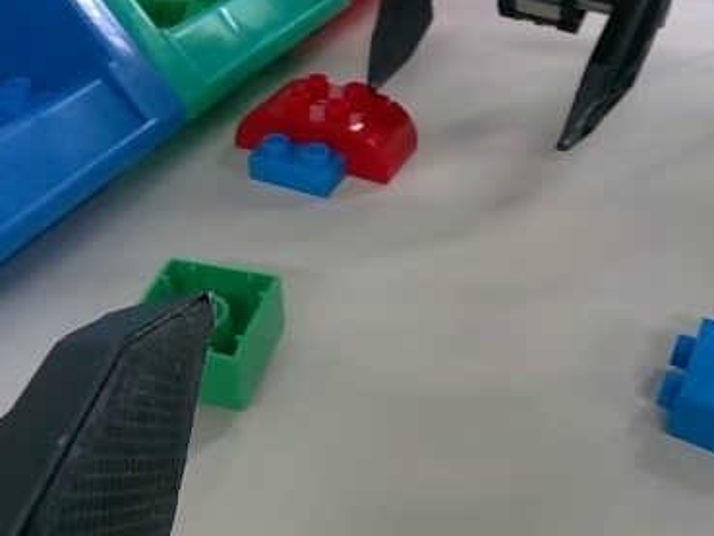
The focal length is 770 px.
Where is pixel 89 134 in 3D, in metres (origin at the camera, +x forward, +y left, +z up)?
(0.232, 0.078, 0.039)

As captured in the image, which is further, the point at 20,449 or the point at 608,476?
the point at 608,476

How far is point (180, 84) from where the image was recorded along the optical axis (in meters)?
0.26

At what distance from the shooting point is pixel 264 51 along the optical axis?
0.29 meters

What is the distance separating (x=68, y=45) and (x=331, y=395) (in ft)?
0.48

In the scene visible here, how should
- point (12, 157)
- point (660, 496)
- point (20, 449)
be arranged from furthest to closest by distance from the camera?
point (12, 157) → point (660, 496) → point (20, 449)

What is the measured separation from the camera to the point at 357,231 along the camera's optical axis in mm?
249

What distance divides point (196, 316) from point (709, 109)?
27.4 centimetres

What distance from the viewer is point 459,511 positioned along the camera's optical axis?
6.57 inches

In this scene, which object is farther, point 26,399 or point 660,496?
point 660,496

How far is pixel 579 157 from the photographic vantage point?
0.28 meters

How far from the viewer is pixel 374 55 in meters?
0.30

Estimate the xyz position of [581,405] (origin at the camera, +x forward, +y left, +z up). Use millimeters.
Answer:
(189, -57, -35)

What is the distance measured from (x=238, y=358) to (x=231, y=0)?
6.49 inches

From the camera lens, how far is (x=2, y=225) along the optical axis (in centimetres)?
20.8

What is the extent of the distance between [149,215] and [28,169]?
0.05 metres

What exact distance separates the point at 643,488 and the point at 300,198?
0.15m

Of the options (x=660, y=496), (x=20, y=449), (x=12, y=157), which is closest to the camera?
(x=20, y=449)

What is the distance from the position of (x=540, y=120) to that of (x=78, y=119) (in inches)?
6.58

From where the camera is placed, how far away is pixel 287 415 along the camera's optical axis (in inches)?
7.49

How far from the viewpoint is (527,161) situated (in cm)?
27.5

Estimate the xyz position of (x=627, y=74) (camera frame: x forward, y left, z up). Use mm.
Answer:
(265, -97, 69)

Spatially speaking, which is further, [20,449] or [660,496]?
[660,496]
